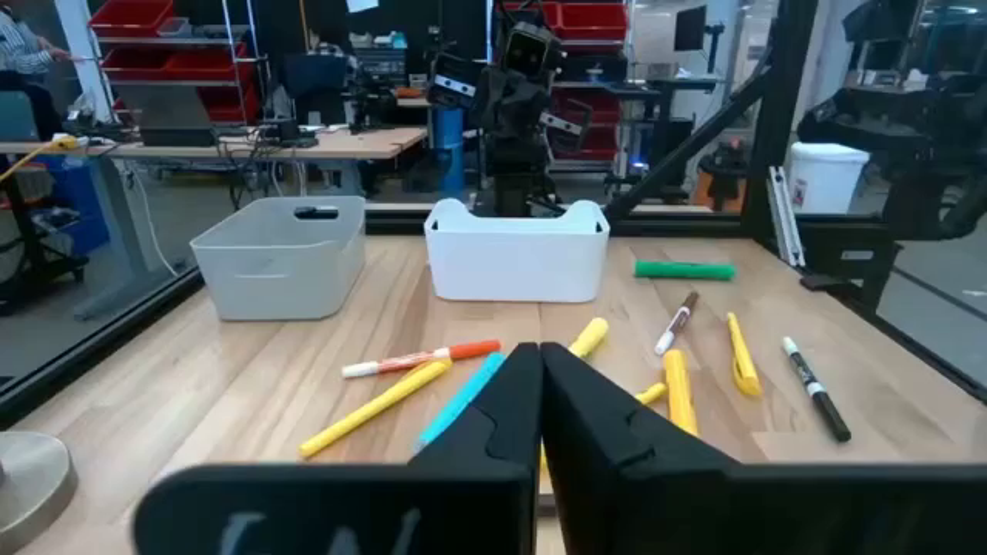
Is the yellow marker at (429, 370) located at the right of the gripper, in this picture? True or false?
False
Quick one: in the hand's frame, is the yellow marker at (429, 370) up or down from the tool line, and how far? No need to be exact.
Down by 15cm.
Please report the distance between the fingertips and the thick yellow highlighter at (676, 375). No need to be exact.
Roughly 31cm.
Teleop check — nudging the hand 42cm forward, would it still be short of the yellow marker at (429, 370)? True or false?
False
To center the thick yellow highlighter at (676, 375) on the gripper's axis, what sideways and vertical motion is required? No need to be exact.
Right by 13cm and down by 15cm.
